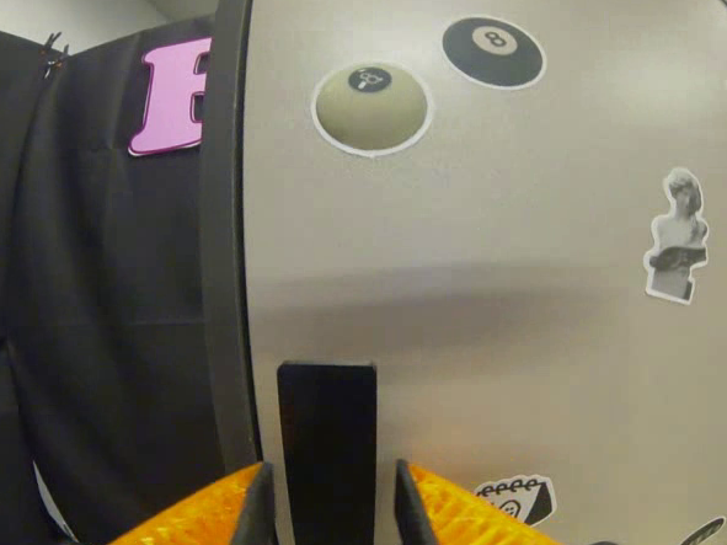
(1) Find the depth of the black vertical handle at [327, 470]. Report lengths in m.
Solution: 0.127m
(2) Depth check: which is nearer the camera, point [122, 521] or point [361, 281]?
Solution: Point [361, 281]
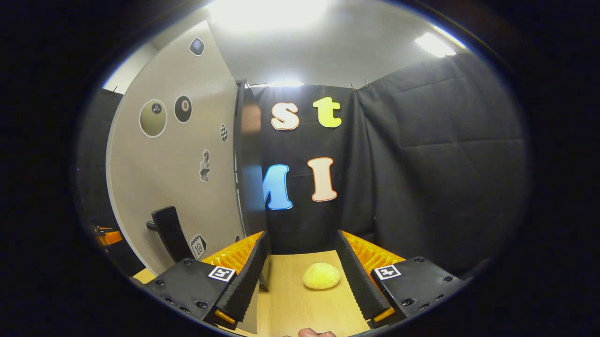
(3) Find the depth of point [251, 275]. Report lengths in m.
Solution: 0.075m
(4) Depth check: which is nearer the camera, point [228, 222] or point [192, 187]?
Solution: Point [192, 187]
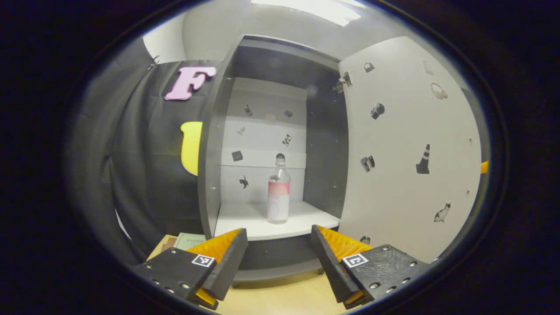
(5) Find the depth of the green booklet at [190, 240]. Report lengths in m.
Solution: 0.436m
(6) Depth check: which is nearer the camera, the white shelf at [245, 223] or point [288, 253]?
Solution: The white shelf at [245, 223]
